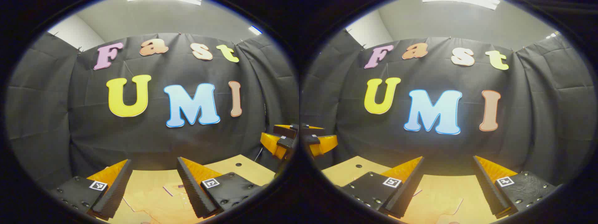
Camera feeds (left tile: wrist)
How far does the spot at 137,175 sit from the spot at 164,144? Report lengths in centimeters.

It comes to 34.0 centimeters.

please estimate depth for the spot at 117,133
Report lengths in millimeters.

Approximately 729 millimeters.

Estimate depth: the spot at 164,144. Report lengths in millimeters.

That's 672 millimeters.

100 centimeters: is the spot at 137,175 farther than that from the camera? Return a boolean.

false

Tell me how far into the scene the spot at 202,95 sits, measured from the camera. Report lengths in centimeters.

I'd estimate 68.1 centimeters.

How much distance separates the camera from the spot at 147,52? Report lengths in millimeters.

About 891 millimeters from the camera.

